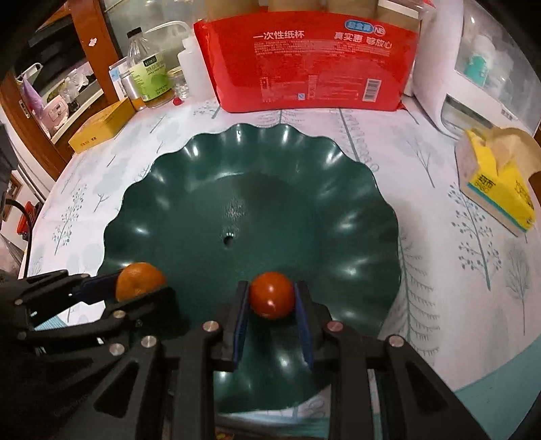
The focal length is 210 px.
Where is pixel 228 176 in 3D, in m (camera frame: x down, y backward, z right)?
(-0.053, -0.187, -0.040)

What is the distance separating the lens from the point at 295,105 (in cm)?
24.3

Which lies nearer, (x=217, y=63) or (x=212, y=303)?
(x=212, y=303)

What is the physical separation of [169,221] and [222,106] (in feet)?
0.635

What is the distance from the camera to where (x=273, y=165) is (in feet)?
0.610

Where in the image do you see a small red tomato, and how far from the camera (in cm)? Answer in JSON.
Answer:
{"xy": [272, 294], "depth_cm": 10.8}

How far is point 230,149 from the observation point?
192 mm

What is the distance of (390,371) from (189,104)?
1.385 feet

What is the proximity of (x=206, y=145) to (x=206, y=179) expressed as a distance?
39 mm

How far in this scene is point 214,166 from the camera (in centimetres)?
19.2

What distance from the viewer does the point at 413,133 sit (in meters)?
0.215

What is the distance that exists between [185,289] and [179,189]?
0.099 metres

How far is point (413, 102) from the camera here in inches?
10.40

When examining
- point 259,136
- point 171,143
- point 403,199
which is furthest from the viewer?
point 171,143

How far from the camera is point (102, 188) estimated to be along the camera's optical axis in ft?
0.729

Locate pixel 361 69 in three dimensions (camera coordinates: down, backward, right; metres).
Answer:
(-0.204, -0.180, 0.112)

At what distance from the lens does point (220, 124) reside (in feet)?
0.813

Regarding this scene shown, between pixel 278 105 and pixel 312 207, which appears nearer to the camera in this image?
pixel 312 207
